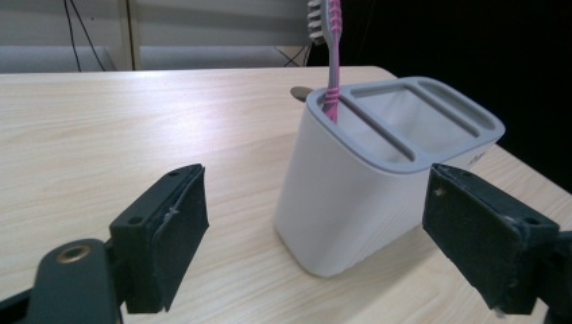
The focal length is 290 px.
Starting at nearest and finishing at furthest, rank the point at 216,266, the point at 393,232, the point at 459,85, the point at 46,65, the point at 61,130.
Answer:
the point at 216,266 → the point at 393,232 → the point at 61,130 → the point at 459,85 → the point at 46,65

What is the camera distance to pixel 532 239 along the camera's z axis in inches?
2.37

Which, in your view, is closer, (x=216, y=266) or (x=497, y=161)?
(x=216, y=266)

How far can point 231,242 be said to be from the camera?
8.42 inches

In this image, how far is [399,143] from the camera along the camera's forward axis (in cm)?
15.8

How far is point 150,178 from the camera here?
239 millimetres

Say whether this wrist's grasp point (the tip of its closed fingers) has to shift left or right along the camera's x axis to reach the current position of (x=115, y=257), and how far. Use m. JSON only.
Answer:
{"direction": "left", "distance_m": 0.047}

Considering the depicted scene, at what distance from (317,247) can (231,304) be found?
6.5cm

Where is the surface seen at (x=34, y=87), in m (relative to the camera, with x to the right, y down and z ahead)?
(-0.250, -0.074, 0.288)

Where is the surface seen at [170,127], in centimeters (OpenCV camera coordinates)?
(-11.6, -3.5, 29.3)

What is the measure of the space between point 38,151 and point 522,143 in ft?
4.22

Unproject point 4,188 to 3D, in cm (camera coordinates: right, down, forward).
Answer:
(-19.6, 1.8, 20.2)

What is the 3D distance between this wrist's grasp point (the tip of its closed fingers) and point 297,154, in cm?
6.9

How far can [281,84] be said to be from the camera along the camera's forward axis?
0.42 meters

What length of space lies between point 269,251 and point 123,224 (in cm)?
16.4

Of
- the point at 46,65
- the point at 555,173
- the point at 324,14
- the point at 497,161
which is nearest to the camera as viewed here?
the point at 324,14

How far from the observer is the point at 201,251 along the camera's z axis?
7.99 inches

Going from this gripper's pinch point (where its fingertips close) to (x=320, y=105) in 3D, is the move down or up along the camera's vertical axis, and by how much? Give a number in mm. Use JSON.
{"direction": "up", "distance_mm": 41}

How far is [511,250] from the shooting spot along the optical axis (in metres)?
0.06

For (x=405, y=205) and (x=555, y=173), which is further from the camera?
(x=555, y=173)

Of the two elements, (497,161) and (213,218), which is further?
(497,161)

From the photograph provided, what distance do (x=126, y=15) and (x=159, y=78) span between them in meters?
1.10

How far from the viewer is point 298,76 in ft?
1.51

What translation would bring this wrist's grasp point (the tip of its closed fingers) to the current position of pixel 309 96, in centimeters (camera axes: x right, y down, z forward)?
(0.4, -4.5, 5.5)

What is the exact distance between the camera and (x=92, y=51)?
49.28 inches

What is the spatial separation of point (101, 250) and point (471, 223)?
0.09 meters

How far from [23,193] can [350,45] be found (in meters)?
1.42
